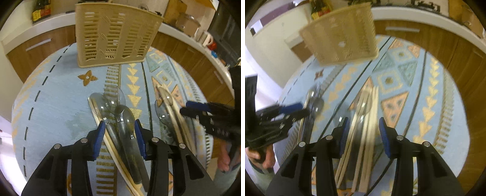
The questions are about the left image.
**Question:** The round worktop at column 52, row 105 vs the spot at column 141, row 58: is the first one farther from the camera?
**Answer:** No

**Question:** What's the camera's distance to the beige slotted utensil basket at column 114, row 34? Roughly is fine.
**Answer:** About 147 mm

**Question:** If I'm looking through this camera, how far away is the spot at column 112, row 23? Roughly is fine.
**Answer:** About 123 mm

**Question:** What's the distance to the pale chopstick at column 96, row 114 from the camera position? Roughly is fine.
**Answer:** About 145 mm

